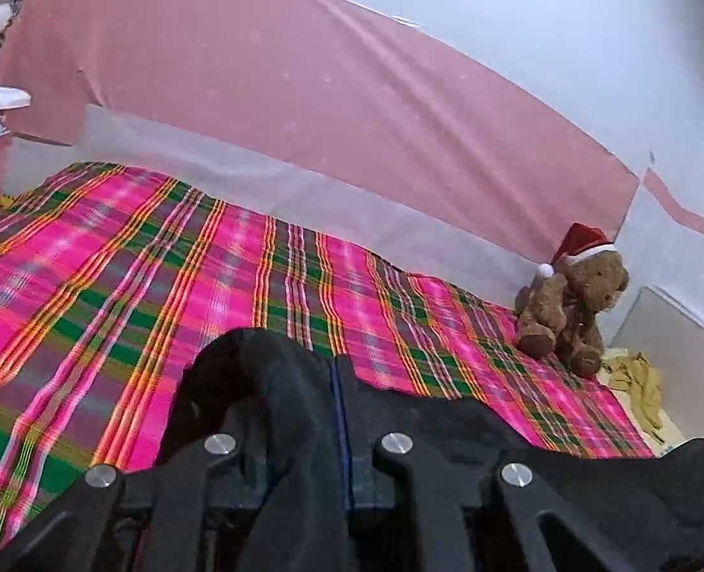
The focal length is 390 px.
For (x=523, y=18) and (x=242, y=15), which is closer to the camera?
(x=242, y=15)

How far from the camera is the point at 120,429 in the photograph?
0.979 ft

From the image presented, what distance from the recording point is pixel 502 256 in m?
1.17

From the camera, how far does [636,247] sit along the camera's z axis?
1.24m

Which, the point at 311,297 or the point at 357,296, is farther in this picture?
the point at 357,296

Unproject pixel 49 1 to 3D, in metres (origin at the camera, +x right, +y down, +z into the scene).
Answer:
(-0.819, -0.796, 0.627)

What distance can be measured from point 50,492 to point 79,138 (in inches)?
38.90

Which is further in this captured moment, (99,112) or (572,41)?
(572,41)

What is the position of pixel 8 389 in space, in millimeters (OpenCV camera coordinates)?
(-306, 102, 246)

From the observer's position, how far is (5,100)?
423 mm

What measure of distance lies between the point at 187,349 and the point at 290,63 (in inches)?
29.56

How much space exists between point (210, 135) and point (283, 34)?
1.060 feet

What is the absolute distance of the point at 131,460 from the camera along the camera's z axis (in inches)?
10.91

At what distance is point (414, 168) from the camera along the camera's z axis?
1.02m

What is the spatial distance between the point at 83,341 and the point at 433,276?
3.187 feet

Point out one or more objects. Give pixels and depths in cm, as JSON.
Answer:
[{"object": "bed", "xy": [54, 311], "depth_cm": 36.7}]

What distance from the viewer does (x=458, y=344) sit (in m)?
0.88

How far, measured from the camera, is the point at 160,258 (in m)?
0.60
